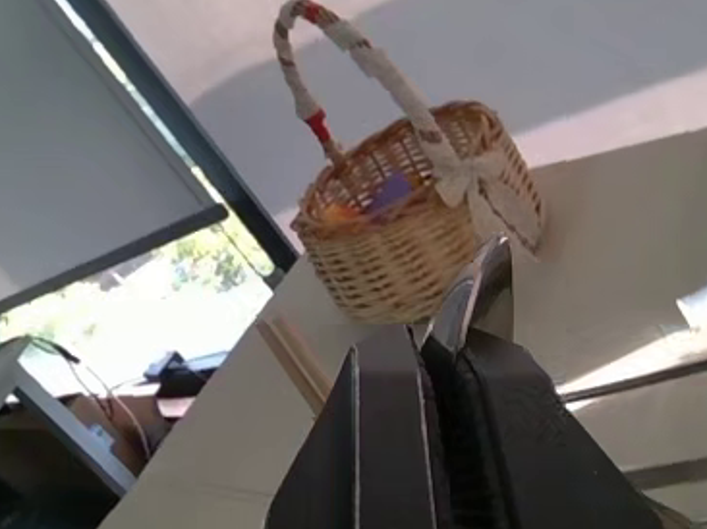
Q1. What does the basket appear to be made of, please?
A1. It appears to be made of woven wicker.

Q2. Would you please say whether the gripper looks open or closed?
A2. It looks closed.

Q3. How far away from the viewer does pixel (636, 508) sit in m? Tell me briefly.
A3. I'd estimate 0.064 m.

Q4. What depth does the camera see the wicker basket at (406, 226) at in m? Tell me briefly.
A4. About 0.594 m.

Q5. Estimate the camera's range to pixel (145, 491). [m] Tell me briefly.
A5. It's roughly 0.676 m from the lens.

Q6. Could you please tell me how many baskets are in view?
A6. There is one basket in view.

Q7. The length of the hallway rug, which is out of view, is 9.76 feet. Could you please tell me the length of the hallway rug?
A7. The hallway rug is 9.76 feet long.

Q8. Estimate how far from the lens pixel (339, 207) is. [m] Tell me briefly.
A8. Its depth is about 0.723 m.

